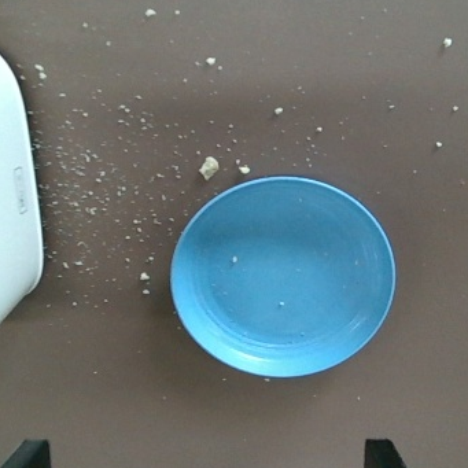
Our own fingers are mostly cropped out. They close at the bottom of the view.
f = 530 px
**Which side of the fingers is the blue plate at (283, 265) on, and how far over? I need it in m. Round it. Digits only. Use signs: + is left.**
-0.05

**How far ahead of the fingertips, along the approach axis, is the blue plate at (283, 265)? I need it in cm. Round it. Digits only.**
32

